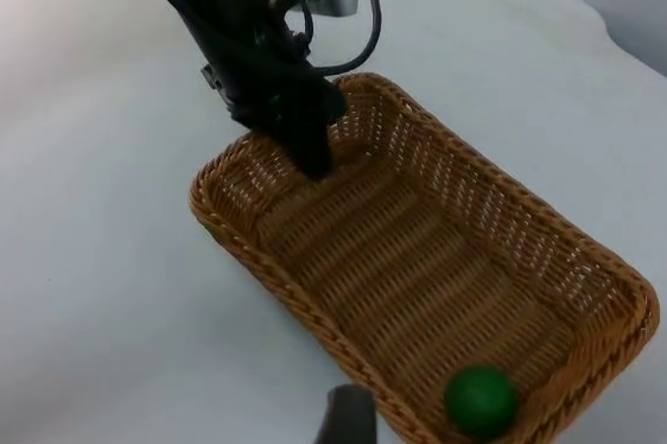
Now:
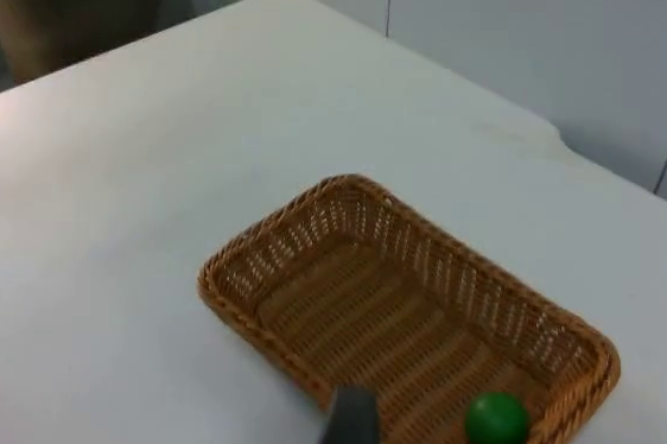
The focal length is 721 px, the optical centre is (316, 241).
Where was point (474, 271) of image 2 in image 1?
[501, 194]
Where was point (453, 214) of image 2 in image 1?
[480, 120]
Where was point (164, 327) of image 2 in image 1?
[153, 240]
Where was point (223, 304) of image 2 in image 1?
[218, 221]
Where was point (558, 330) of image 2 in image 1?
[591, 267]
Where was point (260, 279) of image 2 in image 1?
[260, 191]
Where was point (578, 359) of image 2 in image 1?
[611, 301]
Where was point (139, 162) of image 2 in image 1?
[127, 43]
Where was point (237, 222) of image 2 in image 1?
hidden
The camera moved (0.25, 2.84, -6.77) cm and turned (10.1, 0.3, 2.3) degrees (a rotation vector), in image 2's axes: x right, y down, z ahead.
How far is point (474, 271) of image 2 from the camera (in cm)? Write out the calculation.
Match in image 1: (501, 194)
Lens distortion: small
With the camera's turn undone = (501, 194) rotated by (-10.1, -0.3, -2.3) degrees = (498, 314)
Parallax in y = 314 − 271 = 43 px
Pixels from centre = 314 − 241 = 73 px
Depth = (focal length × move down − pixels from centre × move ahead) ÷ parallax = (721 × 2.84 − 73 × (-6.77)) ÷ 43 = (2047.64 − (-494.21)) ÷ 43 = 2541.85 ÷ 43 = 59.1 cm
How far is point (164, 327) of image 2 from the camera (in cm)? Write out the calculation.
Match in image 1: (153, 240)
Lens distortion: small
With the camera's turn undone = (153, 240) rotated by (-10.1, -0.3, -2.3) degrees = (149, 375)
Parallax in y = 375 − 327 = 48 px
Pixels from centre = 375 − 241 = 134 px
Depth = (focal length × move down − pixels from centre × move ahead) ÷ parallax = (721 × 2.84 − 134 × (-6.77)) ÷ 48 = (2047.64 − (-907.18)) ÷ 48 = 2954.82 ÷ 48 = 61.6 cm
